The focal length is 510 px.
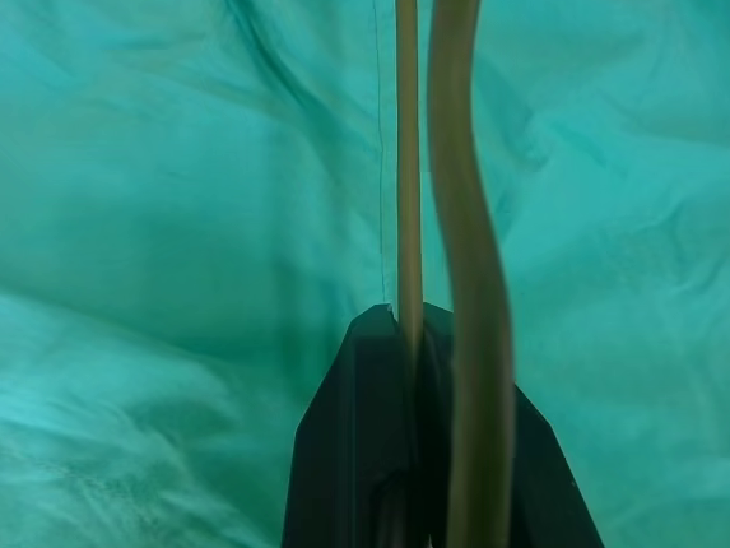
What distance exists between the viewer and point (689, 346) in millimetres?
140

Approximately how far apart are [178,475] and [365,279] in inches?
2.25

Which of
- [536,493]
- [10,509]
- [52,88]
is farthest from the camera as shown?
[52,88]

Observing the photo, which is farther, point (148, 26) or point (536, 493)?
point (148, 26)

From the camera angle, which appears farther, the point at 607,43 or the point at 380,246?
the point at 607,43

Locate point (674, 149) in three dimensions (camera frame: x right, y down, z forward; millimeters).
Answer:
(100, -40, 161)

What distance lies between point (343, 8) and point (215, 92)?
4.3cm

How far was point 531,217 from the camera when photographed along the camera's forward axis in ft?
0.472

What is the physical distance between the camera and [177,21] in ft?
0.461

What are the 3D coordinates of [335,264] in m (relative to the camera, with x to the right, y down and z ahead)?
(-0.007, -0.002, 0.120)

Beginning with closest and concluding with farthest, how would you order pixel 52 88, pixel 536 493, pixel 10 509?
1. pixel 536 493
2. pixel 10 509
3. pixel 52 88

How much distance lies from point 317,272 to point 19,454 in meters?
0.073

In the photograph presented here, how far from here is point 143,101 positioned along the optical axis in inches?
5.29

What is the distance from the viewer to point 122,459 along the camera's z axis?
0.099m

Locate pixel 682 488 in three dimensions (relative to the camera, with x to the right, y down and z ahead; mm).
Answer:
(80, 55, 126)

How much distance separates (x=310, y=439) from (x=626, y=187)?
13.4 cm

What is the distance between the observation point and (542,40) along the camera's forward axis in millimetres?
157

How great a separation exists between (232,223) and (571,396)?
9.8 cm

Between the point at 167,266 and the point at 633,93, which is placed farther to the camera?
the point at 633,93

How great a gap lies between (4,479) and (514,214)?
0.136m

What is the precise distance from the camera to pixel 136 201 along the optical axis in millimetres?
123

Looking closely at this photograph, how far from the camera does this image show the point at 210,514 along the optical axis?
96 millimetres

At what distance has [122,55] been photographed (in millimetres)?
138
